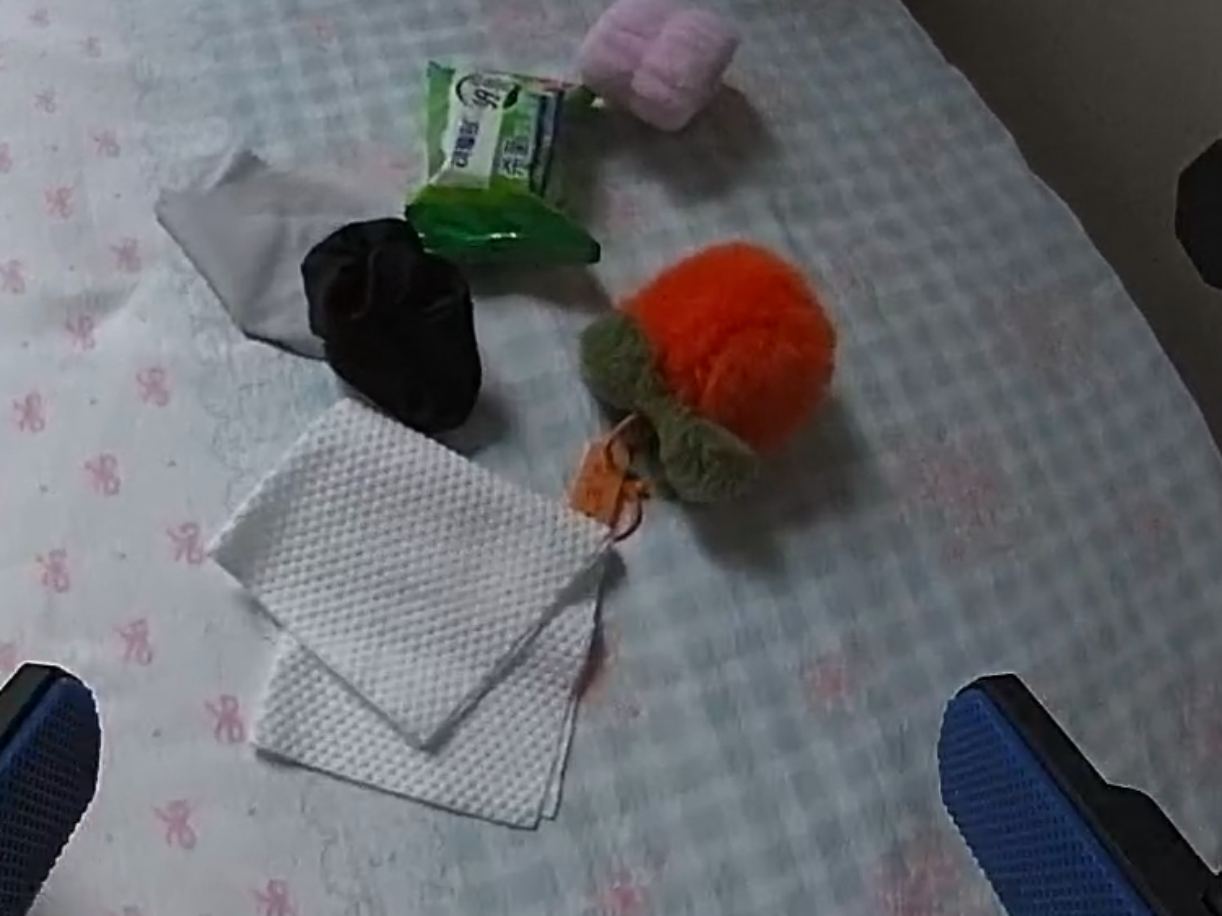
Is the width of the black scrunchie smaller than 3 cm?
Nope.
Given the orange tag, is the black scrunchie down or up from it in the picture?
Up.
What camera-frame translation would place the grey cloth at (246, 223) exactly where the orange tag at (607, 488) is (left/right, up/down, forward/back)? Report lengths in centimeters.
Right 13.6 cm; down 9.8 cm; back 3.3 cm.
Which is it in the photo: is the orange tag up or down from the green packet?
Down.
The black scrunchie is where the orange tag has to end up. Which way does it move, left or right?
Left.
